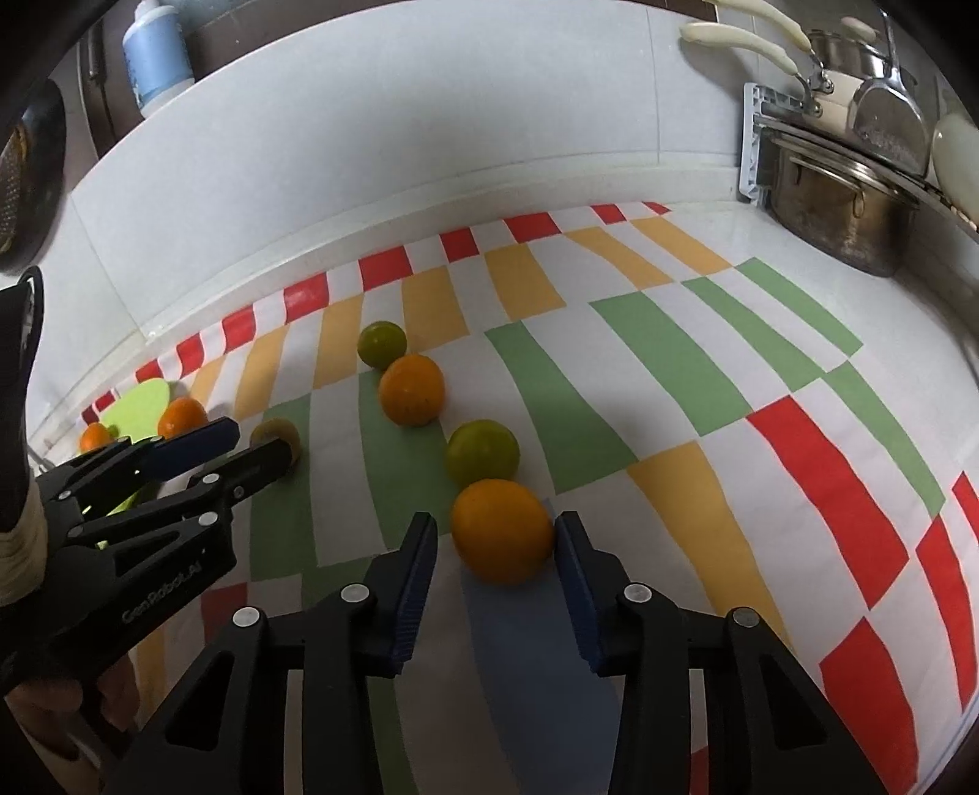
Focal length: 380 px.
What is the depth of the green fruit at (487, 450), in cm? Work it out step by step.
Physical size ≈ 2.8 cm
Opposite edges: (445, 458), (518, 445)
Size in the image = √((518 − 445)² + (458 − 445)²) = 74 px
Depth = focal length × physical size / size in the image = 380 × 2.8 / 74 = 14.4 cm
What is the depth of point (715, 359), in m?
0.175
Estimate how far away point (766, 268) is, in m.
0.215
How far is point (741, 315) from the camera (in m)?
0.195
